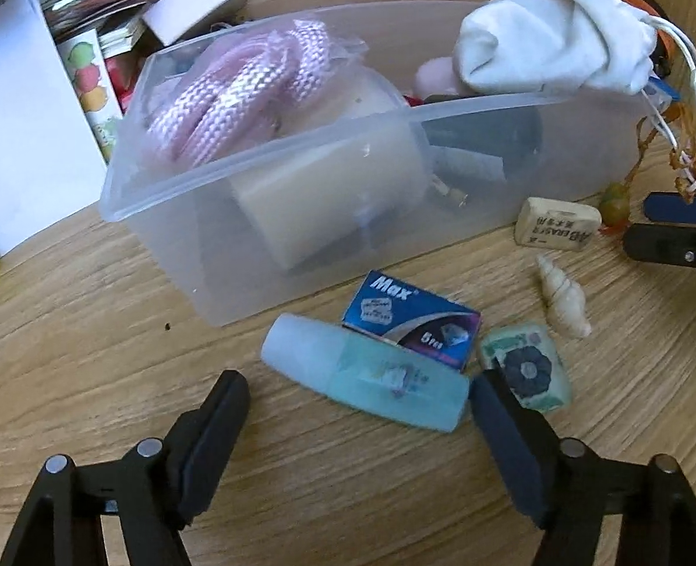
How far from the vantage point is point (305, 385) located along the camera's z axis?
0.388 ft

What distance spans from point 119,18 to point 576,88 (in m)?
0.25

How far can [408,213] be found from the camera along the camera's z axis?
12.8 cm

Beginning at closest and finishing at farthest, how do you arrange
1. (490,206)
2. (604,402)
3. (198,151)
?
(198,151), (604,402), (490,206)

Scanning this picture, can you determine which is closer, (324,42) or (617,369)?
(324,42)

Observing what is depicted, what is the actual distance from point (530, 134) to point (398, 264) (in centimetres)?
7.8

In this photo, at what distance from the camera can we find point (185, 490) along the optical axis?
2.51 inches

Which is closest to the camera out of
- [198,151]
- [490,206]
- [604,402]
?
[198,151]

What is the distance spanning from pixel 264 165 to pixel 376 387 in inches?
2.91

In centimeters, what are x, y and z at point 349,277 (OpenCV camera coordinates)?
(0.1, -0.2, 14.9)

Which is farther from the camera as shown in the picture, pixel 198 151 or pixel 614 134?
pixel 614 134

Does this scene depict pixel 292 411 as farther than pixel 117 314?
No

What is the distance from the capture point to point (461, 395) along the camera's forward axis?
0.11 meters

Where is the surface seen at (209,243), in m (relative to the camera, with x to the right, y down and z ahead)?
(-0.042, -0.012, 0.103)

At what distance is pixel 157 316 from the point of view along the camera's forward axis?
0.476 feet

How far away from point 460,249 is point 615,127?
10.2cm

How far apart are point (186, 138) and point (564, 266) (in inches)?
6.45

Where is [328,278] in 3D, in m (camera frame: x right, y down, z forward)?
(-0.008, -0.002, 0.144)

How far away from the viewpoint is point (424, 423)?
0.11 meters

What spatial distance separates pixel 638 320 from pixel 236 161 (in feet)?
0.59

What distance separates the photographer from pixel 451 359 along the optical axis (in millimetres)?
121

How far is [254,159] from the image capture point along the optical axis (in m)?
0.08

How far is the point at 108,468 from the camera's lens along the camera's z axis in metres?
0.07
